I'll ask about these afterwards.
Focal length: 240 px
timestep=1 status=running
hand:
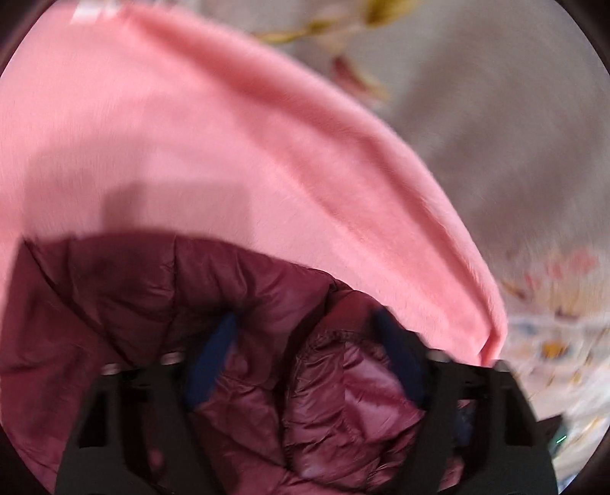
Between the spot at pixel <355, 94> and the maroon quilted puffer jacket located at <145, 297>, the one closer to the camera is the maroon quilted puffer jacket located at <145, 297>.
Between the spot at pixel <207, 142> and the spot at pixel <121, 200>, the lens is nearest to the spot at pixel <121, 200>.
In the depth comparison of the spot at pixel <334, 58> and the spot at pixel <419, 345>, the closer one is the spot at pixel <419, 345>.
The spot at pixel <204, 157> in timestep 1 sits 12.2 cm from the camera.
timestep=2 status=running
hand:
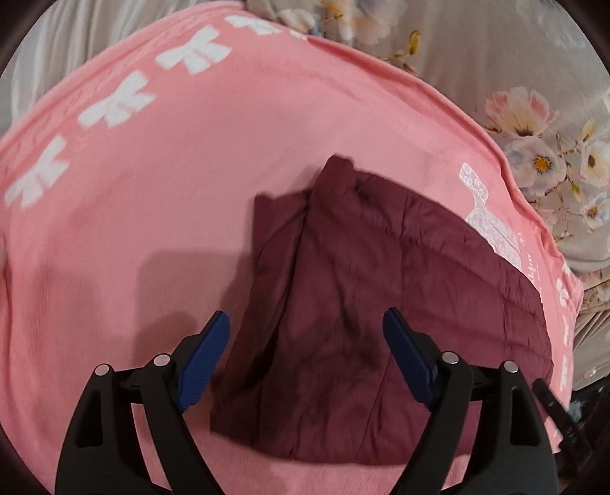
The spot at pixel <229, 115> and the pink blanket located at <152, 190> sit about 12.8 cm from each other.
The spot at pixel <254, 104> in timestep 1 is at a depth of 13.1 cm.
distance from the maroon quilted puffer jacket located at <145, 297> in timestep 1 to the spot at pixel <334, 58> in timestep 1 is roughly 16.8 cm
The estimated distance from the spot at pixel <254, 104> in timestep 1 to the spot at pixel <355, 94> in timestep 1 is 6.5 cm.
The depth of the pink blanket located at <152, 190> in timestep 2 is 15.8 cm.
